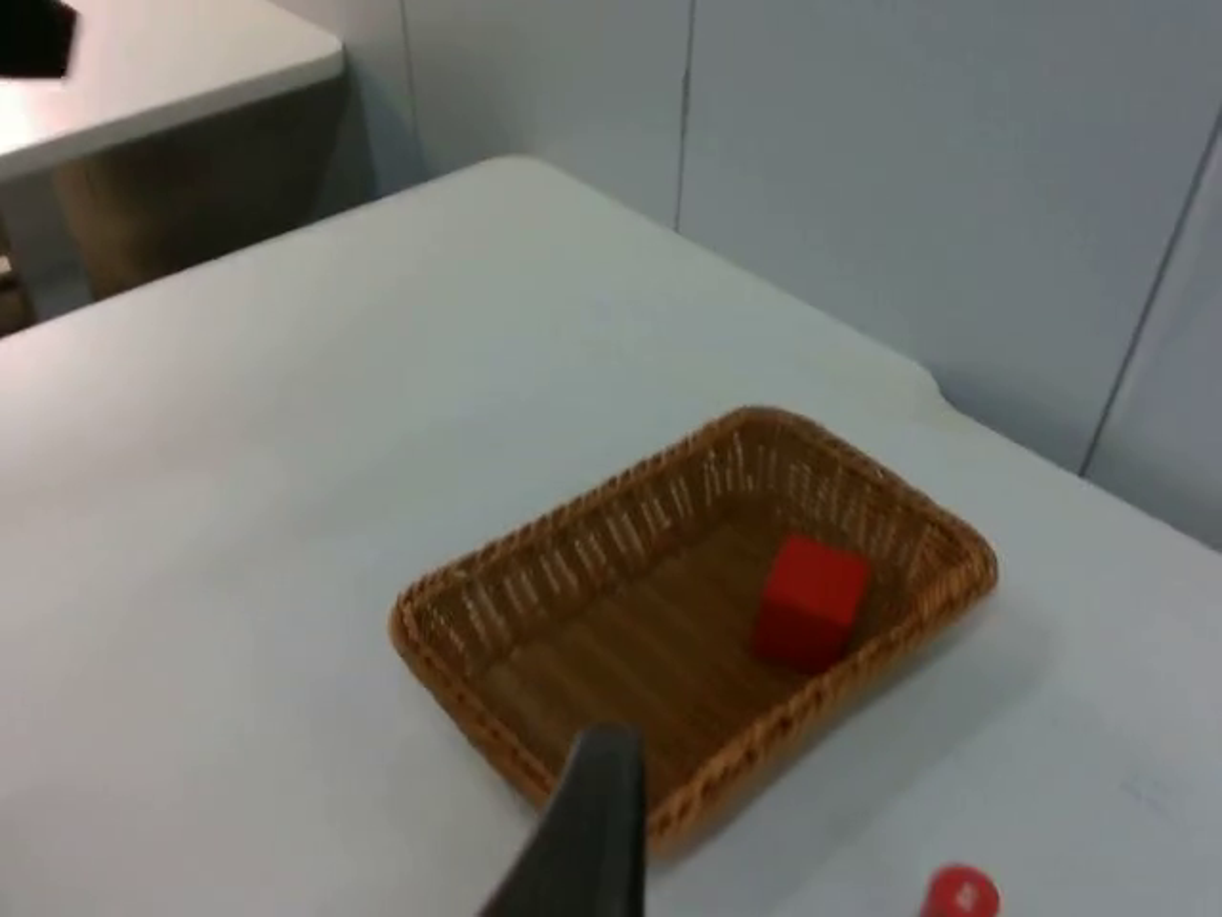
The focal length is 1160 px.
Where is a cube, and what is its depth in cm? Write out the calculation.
Location: (812, 597)
Edge pixels: (790, 668), (827, 547)
Span in pixels = √((827 − 790)² + (668 − 547)²) = 127 px
Actual span ≈ 6.8 cm
Distance = focal length × actual span / span in pixels = 1160 × 6.8 / 127 = 62.1 cm
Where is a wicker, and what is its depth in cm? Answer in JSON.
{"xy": [608, 612], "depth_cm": 66.5}
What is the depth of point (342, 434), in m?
0.798
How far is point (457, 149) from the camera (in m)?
1.237
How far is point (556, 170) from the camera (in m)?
1.112
